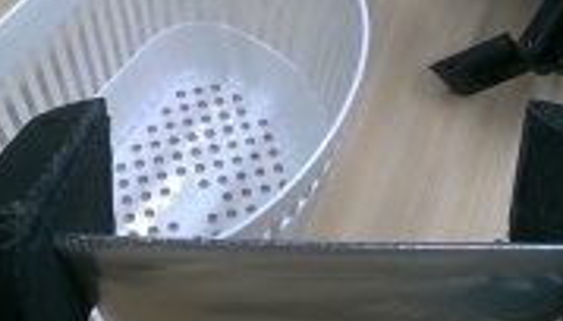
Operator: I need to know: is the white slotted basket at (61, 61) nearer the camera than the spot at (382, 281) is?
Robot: no
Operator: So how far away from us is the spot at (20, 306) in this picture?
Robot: 7 cm
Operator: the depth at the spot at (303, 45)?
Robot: 28 cm
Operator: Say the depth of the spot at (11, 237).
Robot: 7 cm
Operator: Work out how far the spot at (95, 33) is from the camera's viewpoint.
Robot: 26 cm
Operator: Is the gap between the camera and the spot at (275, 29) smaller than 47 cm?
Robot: yes
